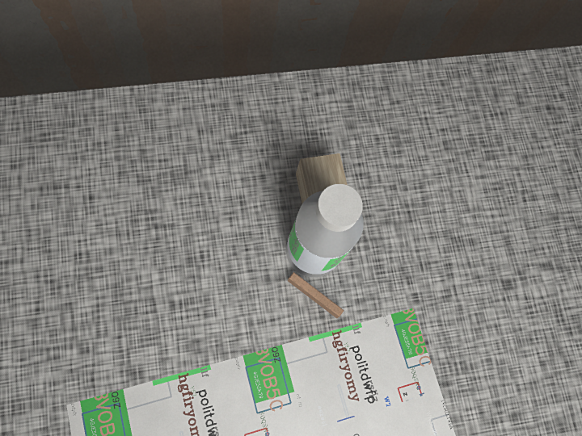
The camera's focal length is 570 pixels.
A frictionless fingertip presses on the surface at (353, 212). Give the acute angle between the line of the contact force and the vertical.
0 deg
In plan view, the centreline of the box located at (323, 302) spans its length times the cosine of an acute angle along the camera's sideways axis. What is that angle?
37 deg
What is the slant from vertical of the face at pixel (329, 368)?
90 deg
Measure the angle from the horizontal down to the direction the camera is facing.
72 deg
